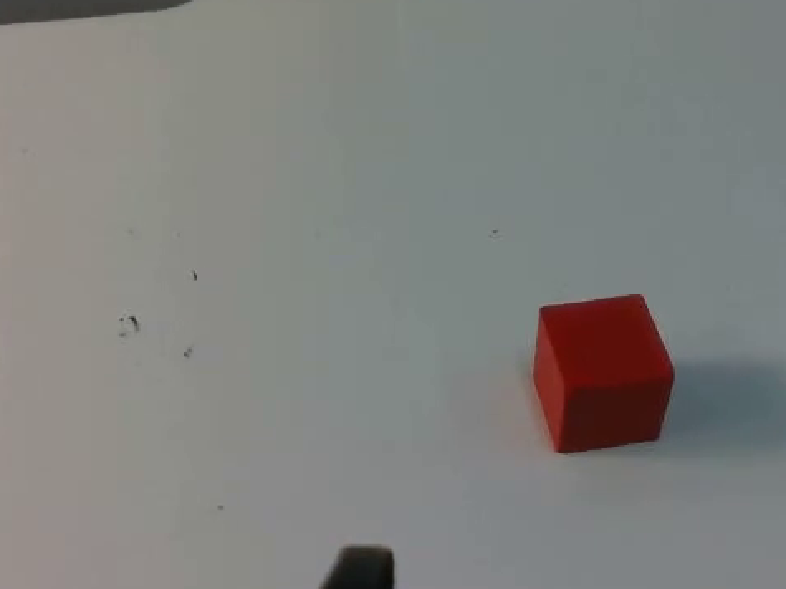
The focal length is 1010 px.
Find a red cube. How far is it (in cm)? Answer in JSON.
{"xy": [603, 361], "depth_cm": 43.7}
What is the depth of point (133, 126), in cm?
62.9
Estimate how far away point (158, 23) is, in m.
0.702
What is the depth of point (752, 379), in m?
0.494
